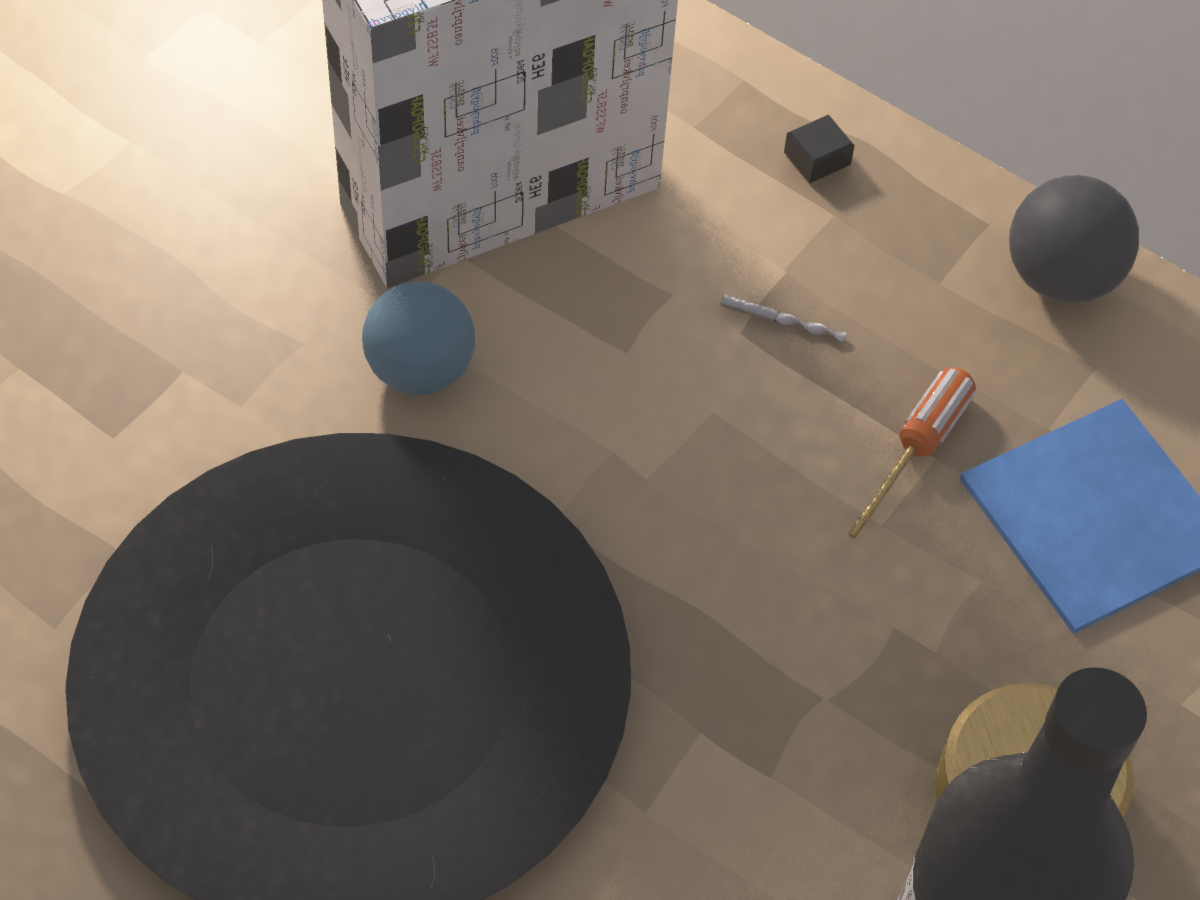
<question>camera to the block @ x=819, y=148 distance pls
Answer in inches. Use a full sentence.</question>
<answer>The block @ x=819, y=148 sits 48.7 inches from the camera.</answer>
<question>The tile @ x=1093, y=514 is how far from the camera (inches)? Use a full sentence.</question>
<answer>The tile @ x=1093, y=514 appears at a camera distance of 44.6 inches.</answer>
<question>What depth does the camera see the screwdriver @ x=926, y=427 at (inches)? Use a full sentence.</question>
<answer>From the viewpoint of this photo, the screwdriver @ x=926, y=427 is 44.8 inches away.</answer>
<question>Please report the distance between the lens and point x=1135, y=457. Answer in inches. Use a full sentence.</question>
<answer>Seen from the camera, point x=1135, y=457 lies at a depth of 45.3 inches.</answer>
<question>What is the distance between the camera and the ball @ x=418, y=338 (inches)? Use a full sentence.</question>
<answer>The ball @ x=418, y=338 is at a depth of 44.0 inches.</answer>
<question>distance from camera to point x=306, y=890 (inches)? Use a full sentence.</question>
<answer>Along the camera's viewing axis, point x=306, y=890 is 39.4 inches out.</answer>
